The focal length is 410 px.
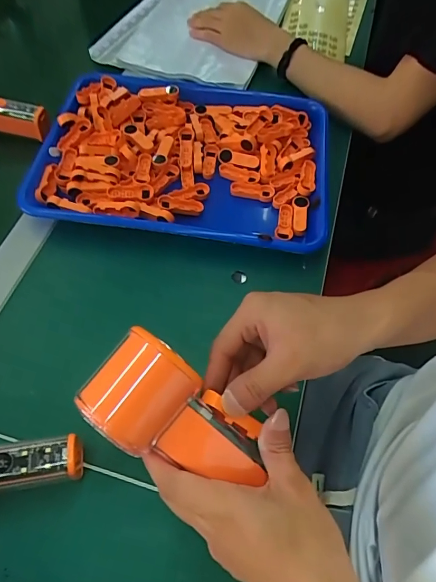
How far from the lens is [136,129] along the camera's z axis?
0.48 m

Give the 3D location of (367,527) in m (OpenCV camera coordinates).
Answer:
(0.125, 0.197, 0.340)

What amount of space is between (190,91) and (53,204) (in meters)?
0.23

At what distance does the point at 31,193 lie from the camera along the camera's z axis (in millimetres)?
435

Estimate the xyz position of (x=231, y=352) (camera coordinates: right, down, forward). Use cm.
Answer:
(0.9, 4.1, 27.0)

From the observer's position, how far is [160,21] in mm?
718

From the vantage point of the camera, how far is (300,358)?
24.9 cm

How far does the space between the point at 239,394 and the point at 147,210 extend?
0.25 meters

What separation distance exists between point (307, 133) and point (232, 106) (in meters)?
0.10

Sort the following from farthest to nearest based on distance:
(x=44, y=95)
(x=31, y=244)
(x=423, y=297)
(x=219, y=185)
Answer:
(x=44, y=95), (x=219, y=185), (x=31, y=244), (x=423, y=297)

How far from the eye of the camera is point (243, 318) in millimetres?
265

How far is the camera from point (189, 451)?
0.814 feet

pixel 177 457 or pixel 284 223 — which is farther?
pixel 284 223

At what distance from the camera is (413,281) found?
0.29 m

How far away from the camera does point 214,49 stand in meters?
0.58

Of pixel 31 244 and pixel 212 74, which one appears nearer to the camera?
pixel 31 244

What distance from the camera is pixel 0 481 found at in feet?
0.93

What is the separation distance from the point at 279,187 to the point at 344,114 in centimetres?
15.0

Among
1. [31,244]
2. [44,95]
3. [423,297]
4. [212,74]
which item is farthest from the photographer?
[44,95]

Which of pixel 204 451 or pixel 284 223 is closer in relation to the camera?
pixel 204 451

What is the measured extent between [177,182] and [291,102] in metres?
0.20

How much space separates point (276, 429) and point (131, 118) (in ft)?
1.35

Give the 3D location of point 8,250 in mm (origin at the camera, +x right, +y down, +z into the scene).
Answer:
(-219, -43, 428)
